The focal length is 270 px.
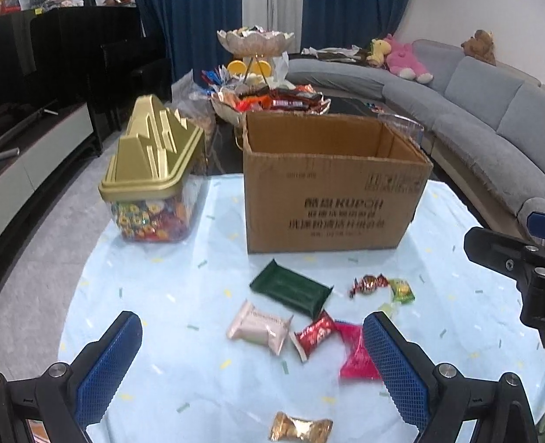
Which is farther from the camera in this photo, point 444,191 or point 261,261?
point 444,191

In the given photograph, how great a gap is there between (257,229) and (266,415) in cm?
21.7

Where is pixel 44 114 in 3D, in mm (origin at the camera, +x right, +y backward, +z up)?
(-1370, -1117, 694)

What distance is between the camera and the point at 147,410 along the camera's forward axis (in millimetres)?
199

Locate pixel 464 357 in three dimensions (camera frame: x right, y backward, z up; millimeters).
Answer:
(251, -247, -166)

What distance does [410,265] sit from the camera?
1.201 ft

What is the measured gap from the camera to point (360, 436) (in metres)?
0.191

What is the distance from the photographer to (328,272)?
35.2 centimetres

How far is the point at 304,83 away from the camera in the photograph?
1771mm

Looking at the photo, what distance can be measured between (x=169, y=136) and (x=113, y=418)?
0.362 metres

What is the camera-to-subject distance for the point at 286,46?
57.2cm

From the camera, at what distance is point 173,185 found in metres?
0.321

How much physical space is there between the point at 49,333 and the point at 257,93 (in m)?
0.976

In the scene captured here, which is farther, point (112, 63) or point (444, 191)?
point (112, 63)

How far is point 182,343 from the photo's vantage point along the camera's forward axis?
263 mm

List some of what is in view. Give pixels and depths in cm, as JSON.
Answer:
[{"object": "gold-lidded candy jar", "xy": [152, 185], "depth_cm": 31.5}, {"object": "dark green packet", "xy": [290, 290], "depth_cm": 31.6}, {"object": "open cardboard box", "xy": [334, 198], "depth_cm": 31.3}, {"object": "pale pink packet", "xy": [258, 326], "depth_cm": 26.2}, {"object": "red-wrapped candy", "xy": [313, 334], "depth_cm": 26.4}, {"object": "gold-wrapped candy", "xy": [300, 429], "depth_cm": 19.4}]

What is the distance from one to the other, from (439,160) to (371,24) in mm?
1875

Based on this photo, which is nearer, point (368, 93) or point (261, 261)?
point (261, 261)
